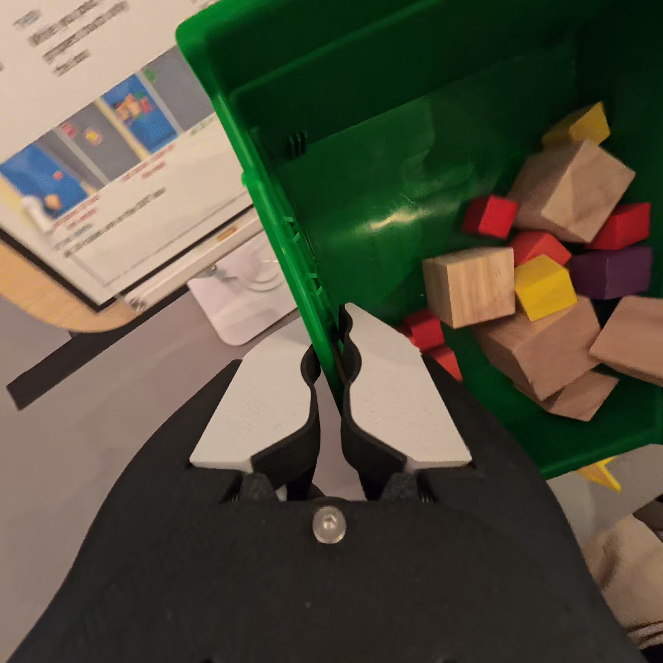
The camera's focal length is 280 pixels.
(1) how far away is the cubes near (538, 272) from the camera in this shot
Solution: ~6.4 inches
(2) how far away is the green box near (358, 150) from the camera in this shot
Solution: ~6.4 inches
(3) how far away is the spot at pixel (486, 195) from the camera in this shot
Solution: ~7.0 inches
